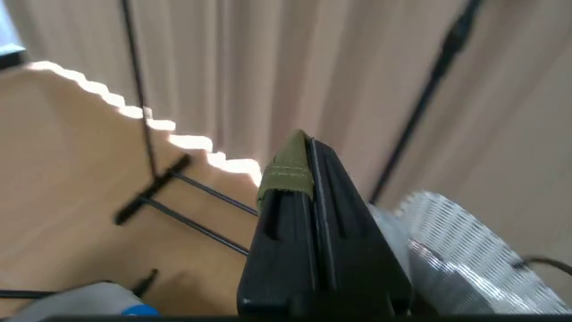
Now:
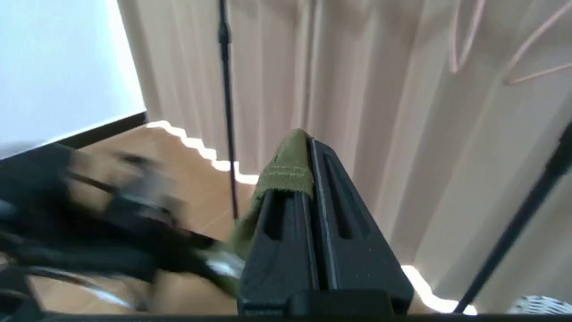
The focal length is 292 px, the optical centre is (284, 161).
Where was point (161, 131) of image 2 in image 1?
[49, 74]
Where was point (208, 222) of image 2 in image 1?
[122, 171]
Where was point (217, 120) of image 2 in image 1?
[120, 58]
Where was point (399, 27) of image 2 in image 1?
out of view
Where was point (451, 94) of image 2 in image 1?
[360, 19]
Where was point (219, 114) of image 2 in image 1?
[122, 50]
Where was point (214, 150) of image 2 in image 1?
[120, 96]
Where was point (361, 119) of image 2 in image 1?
[278, 49]
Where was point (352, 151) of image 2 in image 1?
[271, 85]
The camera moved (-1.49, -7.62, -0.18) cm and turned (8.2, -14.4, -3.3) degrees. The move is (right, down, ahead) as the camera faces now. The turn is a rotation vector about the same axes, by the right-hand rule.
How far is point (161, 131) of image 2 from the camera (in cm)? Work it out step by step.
Same point in image 1: (49, 74)
Lens distortion: small
Without the rotation = (49, 74) rotated by (-8.2, 14.4, 3.3) degrees = (159, 118)
Shift in y = 118 - 131 = -13 px
Pixels from centre = 118 - 161 = -43 px
Depth = (focal length · move down - pixels from centre · move ahead) / shift = (292 · (-7.62) - (-43) · (-0.18)) / (-13) = (-2225.04 - 7.74) / (-13) = -2232.78 / (-13) = 171.8 cm
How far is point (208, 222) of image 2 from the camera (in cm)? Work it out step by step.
Same point in image 1: (122, 171)
Lens distortion: small
Without the rotation = (122, 171) rotated by (-8.2, 14.4, 3.3) degrees = (205, 204)
Shift in y = 204 - 222 = -18 px
Pixels from centre = 204 - 161 = 43 px
Depth = (focal length · move down - pixels from centre · move ahead) / shift = (292 · (-7.62) - 43 · (-0.18)) / (-18) = (-2225.04 - (-7.74)) / (-18) = -2217.3 / (-18) = 123.2 cm
